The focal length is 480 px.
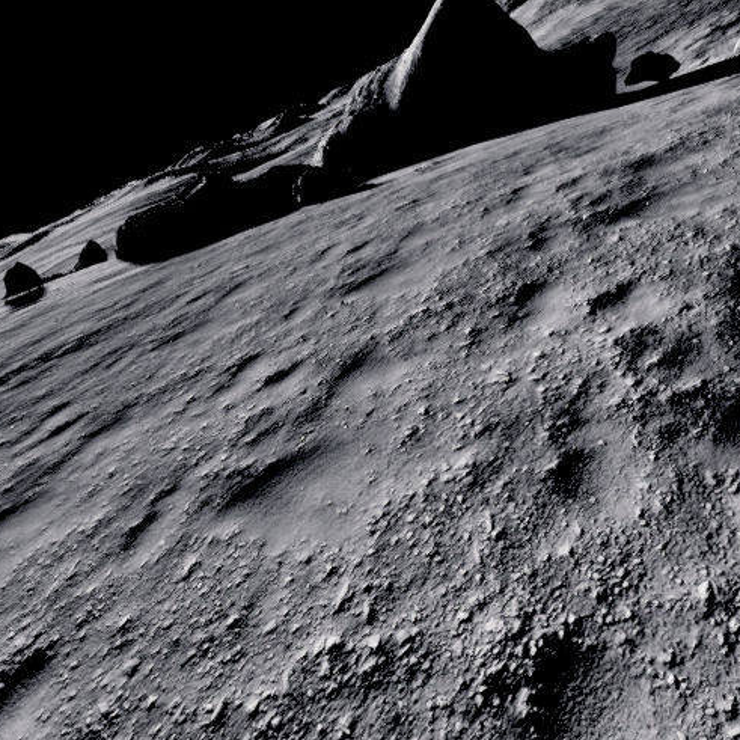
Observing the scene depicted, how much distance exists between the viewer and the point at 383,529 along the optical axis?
3660 mm

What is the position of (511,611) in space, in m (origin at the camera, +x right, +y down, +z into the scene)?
(0.82, 1.37, 2.77)

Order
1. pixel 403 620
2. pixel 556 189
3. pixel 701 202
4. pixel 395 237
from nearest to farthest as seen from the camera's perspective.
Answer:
pixel 403 620 → pixel 701 202 → pixel 556 189 → pixel 395 237

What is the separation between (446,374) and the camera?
4.88 meters

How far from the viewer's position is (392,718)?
264cm

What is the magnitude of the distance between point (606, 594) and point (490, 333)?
3.03m

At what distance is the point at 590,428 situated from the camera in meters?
3.52

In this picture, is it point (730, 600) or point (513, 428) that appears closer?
point (730, 600)

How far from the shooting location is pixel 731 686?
2075 millimetres

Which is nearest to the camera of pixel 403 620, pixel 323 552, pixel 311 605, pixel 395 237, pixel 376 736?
pixel 376 736

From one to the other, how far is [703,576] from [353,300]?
5.86 meters

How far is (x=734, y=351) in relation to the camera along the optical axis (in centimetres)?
347

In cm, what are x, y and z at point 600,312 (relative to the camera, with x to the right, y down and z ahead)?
(232, -58, 461)

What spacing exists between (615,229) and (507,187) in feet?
12.4

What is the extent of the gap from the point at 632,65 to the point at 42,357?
2154cm

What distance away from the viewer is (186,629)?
3774 millimetres

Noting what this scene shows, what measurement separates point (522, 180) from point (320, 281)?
180 inches

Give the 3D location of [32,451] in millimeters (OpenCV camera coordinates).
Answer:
(-5091, 1200, 7929)

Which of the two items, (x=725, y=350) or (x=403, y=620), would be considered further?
(x=725, y=350)

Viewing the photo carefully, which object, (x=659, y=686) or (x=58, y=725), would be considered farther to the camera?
(x=58, y=725)

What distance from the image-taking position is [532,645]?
258 cm

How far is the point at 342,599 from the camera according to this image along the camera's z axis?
3354mm

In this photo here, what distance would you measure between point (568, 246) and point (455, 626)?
16.2 ft
